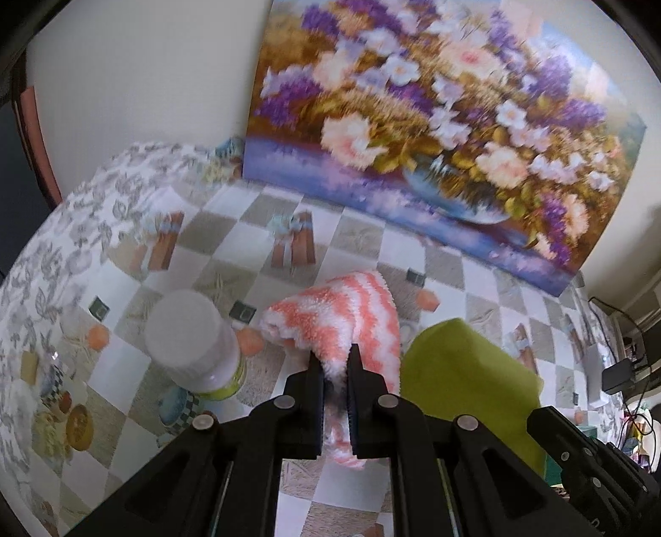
> Guess how far the point at column 465, row 281 is from the lens.
Roughly 32.1 centimeters from the viewpoint.
> I need to know which is nearer the camera, the point at column 376, row 363 or the point at column 338, row 255.
Closer: the point at column 376, row 363
> distance from camera to the point at column 462, row 164?
28.9 centimeters from the camera.
> Answer this for the image: the point at column 242, row 186 closer to the camera than the point at column 372, row 482? Return a boolean.
False
> Any idea how far the point at column 372, row 482 is from the point at column 242, row 186?
roughly 41.1 centimeters
> What depth would a depth sensor at the camera report for the point at column 481, row 432?
Roughly 5.6 centimeters.
